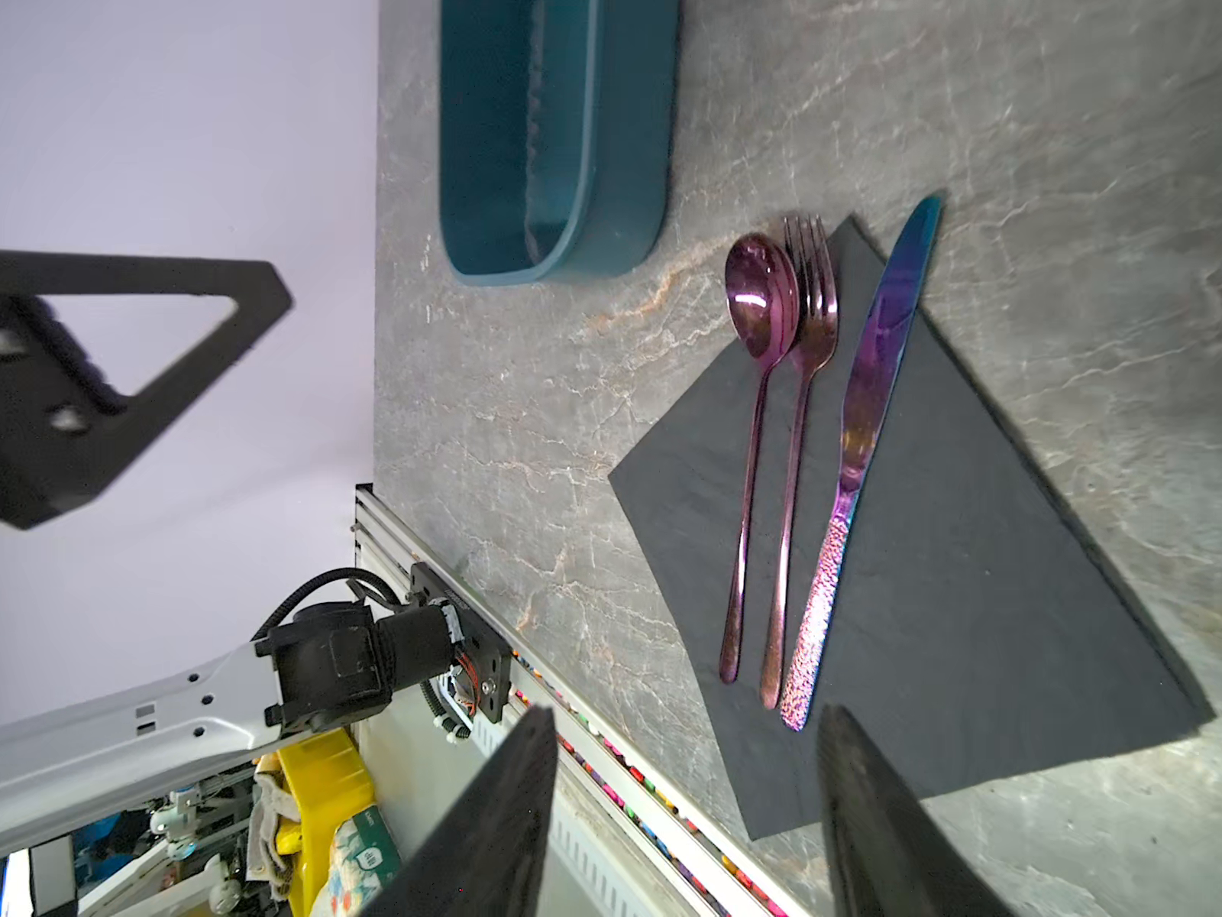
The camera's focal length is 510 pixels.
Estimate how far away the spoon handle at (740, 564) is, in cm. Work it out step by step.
Real size: about 15.4 cm
Edges: (726, 682), (763, 372)
Apparent size = sqrt((763 - 726)^2 + (682 - 372)^2) = 312 px
Distance = focal length * real size / apparent size = 510 * 15.4 / 312 = 25.2 cm
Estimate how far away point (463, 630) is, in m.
0.48
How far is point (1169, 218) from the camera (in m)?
0.15
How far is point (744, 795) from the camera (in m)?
0.27
